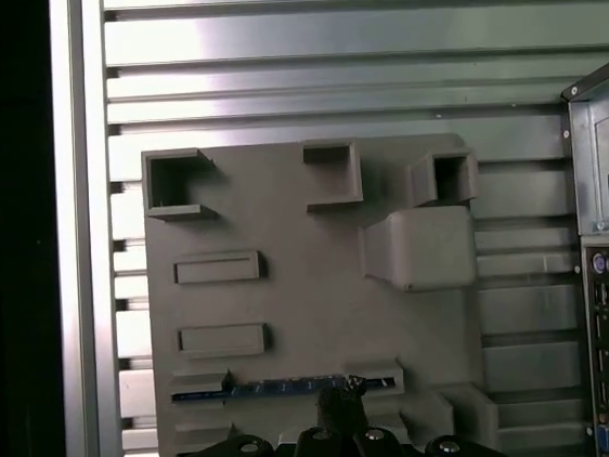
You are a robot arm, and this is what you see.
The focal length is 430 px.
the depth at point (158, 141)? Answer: Approximately 0.295 metres.
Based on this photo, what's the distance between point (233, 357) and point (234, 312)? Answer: Around 0.030 metres, point to point.
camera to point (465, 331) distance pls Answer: Somewhere near 0.283 metres.
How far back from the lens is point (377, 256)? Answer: Maybe 0.217 metres.
